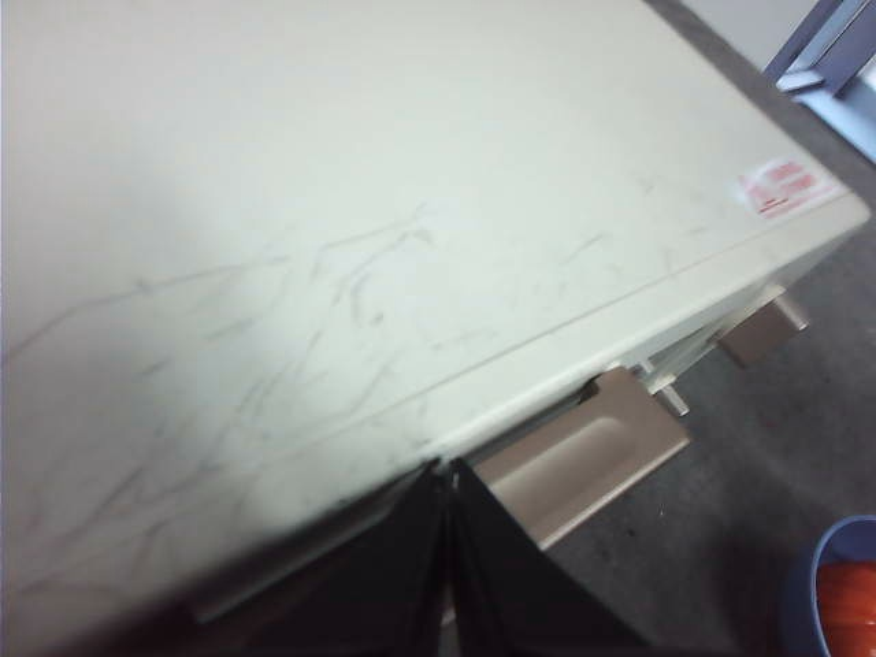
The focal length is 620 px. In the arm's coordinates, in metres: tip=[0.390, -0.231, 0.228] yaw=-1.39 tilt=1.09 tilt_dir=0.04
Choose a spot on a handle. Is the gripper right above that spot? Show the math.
Handle: pixel (589, 459)
Spot straight below the gripper: (447, 454)
Error right in the image ≈ 0.037 m
Error up in the image ≈ 0.007 m
Image right, in the arm's axes = (cos(yaw), sin(yaw)) = (cos(-1.39), sin(-1.39)) = (0.180, -0.984)
Image up, in the arm's axes = (-sin(yaw), cos(yaw)) = (0.984, 0.180)
Move = error right × image right + error up × image up = 0.037 × (0.180, -0.984) + 0.007 × (0.984, 0.180) = (0.014, -0.035) m
Goal = tip + move = (0.390, -0.231) + (0.014, -0.035) = (0.404, -0.266) m
Length of the move = √(0.014² + (-0.035)²) = 0.038 m
Lined up (within 0.02 m)? 0.038 ≥ 0.02, so no
